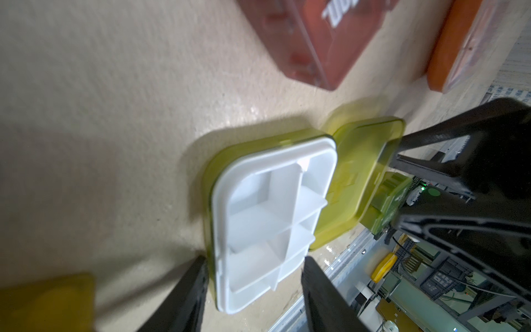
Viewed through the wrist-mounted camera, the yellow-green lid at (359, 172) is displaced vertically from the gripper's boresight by nineteen millimetres up.
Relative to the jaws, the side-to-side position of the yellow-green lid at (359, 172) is seventy-seven millimetres right.
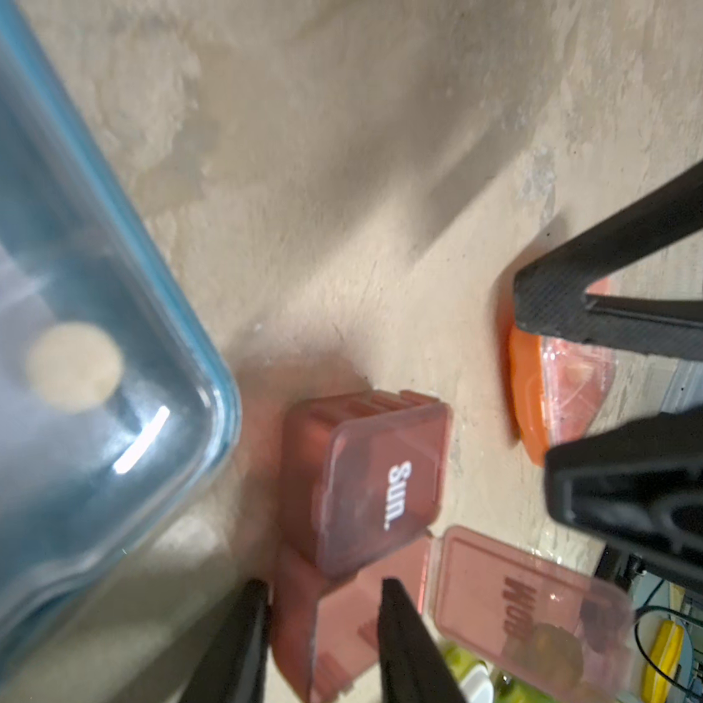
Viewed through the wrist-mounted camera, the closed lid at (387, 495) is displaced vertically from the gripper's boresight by twenty-four millimetres up.
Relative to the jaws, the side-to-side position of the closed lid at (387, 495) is thirteen millimetres right.
